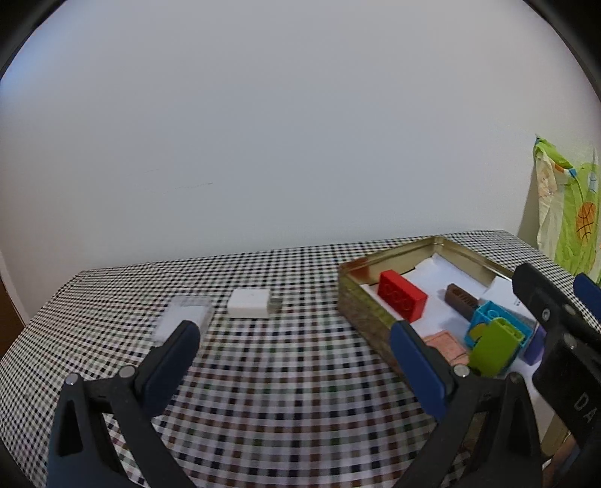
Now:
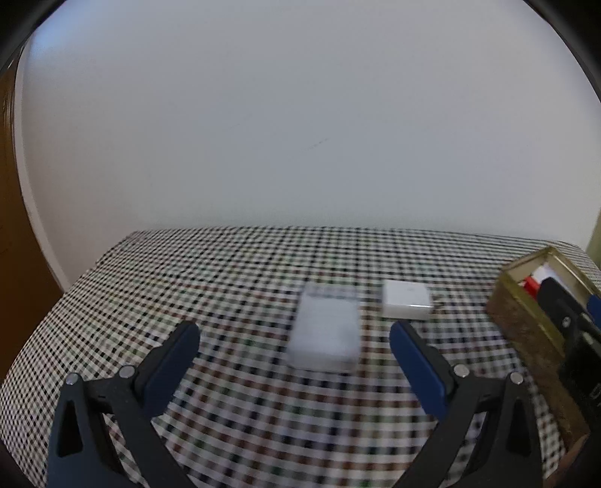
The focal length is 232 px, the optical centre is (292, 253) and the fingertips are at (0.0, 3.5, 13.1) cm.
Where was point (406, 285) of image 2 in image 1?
[250, 291]
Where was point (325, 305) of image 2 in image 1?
[184, 310]
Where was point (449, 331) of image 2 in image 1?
[289, 326]
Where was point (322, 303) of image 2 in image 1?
[184, 309]
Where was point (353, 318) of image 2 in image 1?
[201, 318]
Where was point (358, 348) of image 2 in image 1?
[204, 339]
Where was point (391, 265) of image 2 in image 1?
[257, 279]
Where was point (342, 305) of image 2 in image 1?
[197, 309]
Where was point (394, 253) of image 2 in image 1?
[265, 269]
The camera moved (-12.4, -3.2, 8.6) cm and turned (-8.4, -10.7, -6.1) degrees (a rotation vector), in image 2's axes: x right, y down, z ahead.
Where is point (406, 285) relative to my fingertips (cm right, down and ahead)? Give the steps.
In image 1: (250, 291)
Lens distortion: too large to triangulate
Estimated depth ≈ 24.1 cm
Right of the camera ≈ 13.1 cm
Down from the camera ≈ 3.7 cm
Offset = (right, down, depth) − fingertips = (13.1, 3.7, 24.1) − (0.0, 3.5, 13.1) = (13.1, 0.2, 11.0) cm
Between the fingers? no
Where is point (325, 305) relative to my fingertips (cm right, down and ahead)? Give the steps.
In image 1: (184, 310)
Lens distortion: too large to triangulate
Estimated depth ≈ 21.2 cm
Right of the camera ≈ 3.1 cm
Down from the camera ≈ 4.9 cm
Offset = (right, down, depth) − fingertips = (3.1, 4.9, 21.2) − (0.0, 3.5, 13.1) = (3.1, 1.4, 8.1) cm
Between the fingers? no
